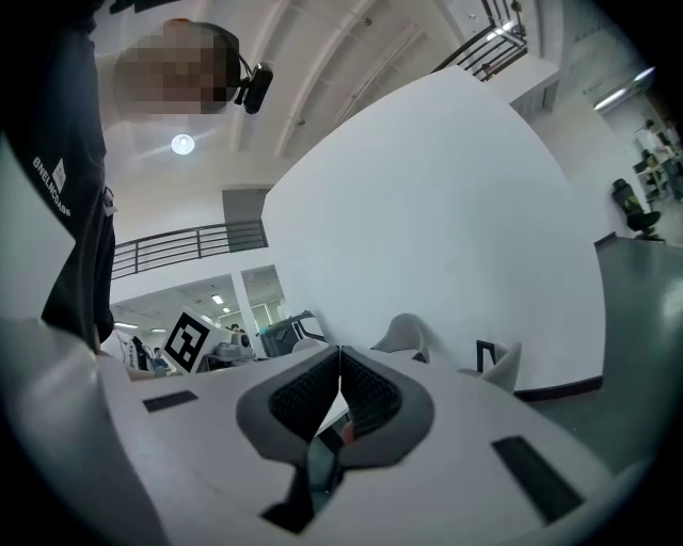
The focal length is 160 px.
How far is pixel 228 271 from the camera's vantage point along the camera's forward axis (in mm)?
3105

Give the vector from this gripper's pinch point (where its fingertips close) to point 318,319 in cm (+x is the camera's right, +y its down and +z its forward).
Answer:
(-38.5, 68.8, 220.5)

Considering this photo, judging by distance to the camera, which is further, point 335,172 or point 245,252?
point 245,252

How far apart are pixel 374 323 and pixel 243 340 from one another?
1384 millimetres

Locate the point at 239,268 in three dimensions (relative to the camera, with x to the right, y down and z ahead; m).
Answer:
(-2.384, -0.035, 3.255)

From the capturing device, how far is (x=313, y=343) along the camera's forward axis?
5.590 feet

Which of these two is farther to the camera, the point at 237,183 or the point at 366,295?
the point at 237,183

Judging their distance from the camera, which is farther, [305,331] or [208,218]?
[208,218]

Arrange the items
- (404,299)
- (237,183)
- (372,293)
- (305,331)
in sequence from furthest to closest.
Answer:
(237,183)
(305,331)
(372,293)
(404,299)

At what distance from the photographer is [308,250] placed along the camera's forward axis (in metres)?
2.124

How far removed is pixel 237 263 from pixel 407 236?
3622 millimetres

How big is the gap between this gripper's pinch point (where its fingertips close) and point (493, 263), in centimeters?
97.6

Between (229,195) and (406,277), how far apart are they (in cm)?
526.0

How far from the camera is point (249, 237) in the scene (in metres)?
3.885

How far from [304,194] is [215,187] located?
12.976ft

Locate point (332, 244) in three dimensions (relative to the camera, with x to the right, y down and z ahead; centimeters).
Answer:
(-13.4, -26.9, 170.3)

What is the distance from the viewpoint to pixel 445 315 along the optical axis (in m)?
0.922

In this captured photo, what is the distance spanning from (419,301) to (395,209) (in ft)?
2.199

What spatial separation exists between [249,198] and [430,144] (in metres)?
5.054

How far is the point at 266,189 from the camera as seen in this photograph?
463.2cm

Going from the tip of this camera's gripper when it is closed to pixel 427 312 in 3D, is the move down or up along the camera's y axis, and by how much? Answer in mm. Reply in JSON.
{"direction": "down", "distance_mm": 248}

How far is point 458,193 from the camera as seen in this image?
73.8 cm

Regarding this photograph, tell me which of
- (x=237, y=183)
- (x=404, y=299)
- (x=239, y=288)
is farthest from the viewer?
(x=237, y=183)

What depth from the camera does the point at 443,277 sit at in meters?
0.905

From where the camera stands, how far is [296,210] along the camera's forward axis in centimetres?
222.4

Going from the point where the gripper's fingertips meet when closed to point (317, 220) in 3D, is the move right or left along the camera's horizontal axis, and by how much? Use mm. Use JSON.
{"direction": "left", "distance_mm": 317}

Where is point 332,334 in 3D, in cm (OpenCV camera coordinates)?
(-17.0, 88.1, 209.1)
